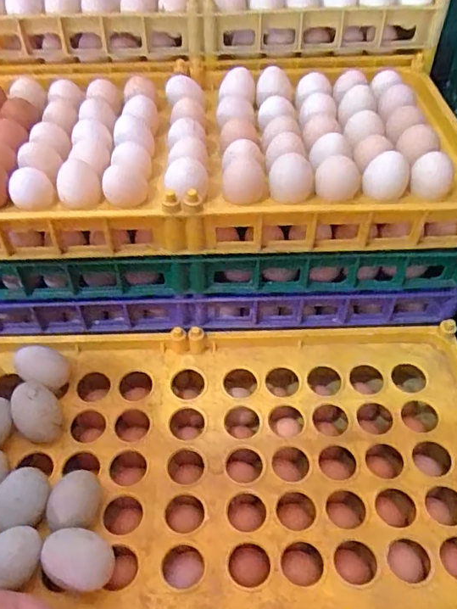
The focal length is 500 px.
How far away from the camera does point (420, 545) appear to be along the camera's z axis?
0.437m

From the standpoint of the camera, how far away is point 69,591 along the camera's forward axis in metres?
0.404

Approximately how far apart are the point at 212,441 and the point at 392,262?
0.254 meters

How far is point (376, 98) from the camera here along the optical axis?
0.572m

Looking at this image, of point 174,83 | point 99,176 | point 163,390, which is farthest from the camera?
point 174,83

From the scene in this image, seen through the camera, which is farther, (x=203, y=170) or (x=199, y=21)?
(x=199, y=21)

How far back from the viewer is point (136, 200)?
1.556 feet

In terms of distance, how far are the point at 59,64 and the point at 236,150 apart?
30.3 cm

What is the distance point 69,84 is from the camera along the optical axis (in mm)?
585

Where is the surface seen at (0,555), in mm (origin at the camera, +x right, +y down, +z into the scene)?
(-182, 201, 389)

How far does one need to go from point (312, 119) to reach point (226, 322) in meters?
0.244

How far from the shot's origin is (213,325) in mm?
571

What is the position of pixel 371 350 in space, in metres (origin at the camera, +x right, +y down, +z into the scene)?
(0.162, 0.053, 0.563)

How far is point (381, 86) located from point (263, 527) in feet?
1.610

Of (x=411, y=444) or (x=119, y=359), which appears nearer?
(x=411, y=444)

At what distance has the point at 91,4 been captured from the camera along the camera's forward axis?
599mm

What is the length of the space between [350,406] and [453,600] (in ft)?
0.631

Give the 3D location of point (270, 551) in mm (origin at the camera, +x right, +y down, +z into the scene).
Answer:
(37, 218, 430)

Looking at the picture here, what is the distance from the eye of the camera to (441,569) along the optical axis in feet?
1.379

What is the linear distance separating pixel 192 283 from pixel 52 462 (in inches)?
8.98

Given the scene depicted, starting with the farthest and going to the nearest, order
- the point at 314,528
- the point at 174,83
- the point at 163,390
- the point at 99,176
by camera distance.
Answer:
the point at 174,83 > the point at 163,390 > the point at 99,176 > the point at 314,528

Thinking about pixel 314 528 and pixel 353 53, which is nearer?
pixel 314 528

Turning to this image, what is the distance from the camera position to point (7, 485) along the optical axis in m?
0.427
